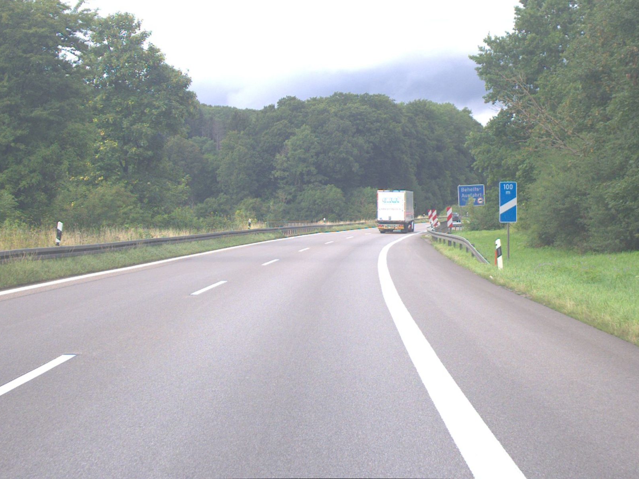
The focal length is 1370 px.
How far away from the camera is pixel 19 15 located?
149 feet

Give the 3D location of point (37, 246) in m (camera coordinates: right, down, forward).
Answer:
(-7.31, 0.18, 35.54)

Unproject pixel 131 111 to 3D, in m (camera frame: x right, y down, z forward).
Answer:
(-9.99, -6.72, 72.67)

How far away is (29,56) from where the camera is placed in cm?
4684

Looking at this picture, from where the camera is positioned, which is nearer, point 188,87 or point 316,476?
point 316,476

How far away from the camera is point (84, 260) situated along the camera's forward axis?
3599 cm

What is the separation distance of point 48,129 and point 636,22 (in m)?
20.2

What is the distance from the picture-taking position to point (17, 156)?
153ft

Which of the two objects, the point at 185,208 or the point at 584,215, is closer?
the point at 584,215

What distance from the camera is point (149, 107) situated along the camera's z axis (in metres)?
72.7

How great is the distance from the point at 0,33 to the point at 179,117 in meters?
26.6

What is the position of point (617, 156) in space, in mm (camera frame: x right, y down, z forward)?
(9811, -2720, 44964)

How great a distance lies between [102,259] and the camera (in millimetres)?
38182

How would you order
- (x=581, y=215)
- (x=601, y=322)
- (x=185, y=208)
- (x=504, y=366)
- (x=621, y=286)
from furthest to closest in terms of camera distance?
1. (x=185, y=208)
2. (x=581, y=215)
3. (x=621, y=286)
4. (x=601, y=322)
5. (x=504, y=366)

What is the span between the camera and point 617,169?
45137mm

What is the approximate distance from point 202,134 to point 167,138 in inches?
135

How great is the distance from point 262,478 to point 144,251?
3796 cm

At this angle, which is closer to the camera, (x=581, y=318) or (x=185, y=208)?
(x=581, y=318)

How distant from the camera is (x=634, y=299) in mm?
21530

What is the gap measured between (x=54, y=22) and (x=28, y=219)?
28.9 ft

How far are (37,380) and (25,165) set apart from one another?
3483 cm

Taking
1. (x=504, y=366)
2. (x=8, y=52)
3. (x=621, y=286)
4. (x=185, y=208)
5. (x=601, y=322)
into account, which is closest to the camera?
(x=504, y=366)

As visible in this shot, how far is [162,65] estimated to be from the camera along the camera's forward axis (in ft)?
251
